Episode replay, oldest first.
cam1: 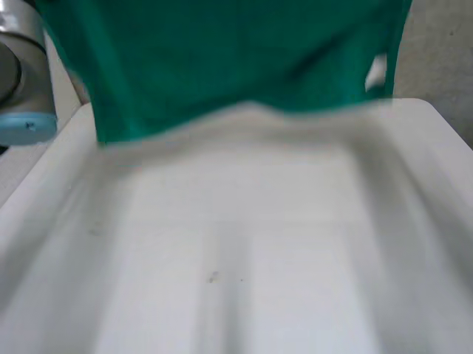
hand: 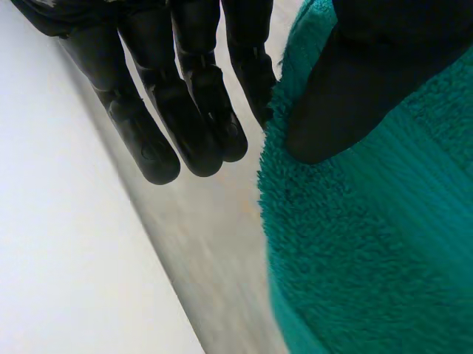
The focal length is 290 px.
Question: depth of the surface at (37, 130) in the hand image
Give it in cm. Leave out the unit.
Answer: 57.1

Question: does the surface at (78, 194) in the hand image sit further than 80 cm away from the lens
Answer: No.

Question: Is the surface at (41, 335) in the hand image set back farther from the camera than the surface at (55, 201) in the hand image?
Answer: No.

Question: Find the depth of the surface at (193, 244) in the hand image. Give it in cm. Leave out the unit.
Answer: 59.8

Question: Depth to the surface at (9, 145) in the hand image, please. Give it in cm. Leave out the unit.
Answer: 50.0

